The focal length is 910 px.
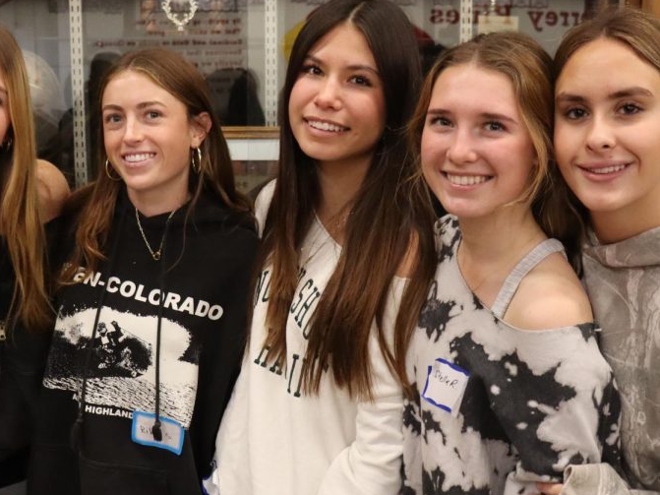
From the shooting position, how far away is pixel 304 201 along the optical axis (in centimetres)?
166

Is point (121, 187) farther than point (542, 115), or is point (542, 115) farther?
point (121, 187)

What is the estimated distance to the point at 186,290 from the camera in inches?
65.3

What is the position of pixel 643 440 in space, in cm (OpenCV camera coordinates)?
(45, 28, 130)

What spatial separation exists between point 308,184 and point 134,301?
38cm

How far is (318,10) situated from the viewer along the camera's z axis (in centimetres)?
160

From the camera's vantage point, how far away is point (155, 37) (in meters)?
2.81

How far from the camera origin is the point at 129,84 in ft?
5.55

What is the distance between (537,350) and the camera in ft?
4.17

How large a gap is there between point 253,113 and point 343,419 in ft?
4.74

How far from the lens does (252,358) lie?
1610 mm

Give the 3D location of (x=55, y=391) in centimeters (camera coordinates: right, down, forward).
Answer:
(-52, 27, 171)

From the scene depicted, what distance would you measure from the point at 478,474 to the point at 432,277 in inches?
12.9

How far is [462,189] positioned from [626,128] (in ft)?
0.79

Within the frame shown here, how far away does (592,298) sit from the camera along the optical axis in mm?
1372

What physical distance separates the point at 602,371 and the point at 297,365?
0.52m

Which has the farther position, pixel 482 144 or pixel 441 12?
pixel 441 12

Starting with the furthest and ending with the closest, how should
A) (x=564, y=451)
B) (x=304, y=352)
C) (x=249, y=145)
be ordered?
(x=249, y=145) → (x=304, y=352) → (x=564, y=451)

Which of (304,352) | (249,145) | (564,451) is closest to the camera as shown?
(564,451)

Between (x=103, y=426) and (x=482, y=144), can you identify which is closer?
(x=482, y=144)

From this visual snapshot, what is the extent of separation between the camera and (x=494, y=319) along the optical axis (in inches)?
52.6

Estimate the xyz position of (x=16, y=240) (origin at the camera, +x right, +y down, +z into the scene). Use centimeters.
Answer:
(-60, -1, 174)

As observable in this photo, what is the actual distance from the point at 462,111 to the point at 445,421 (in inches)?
18.1
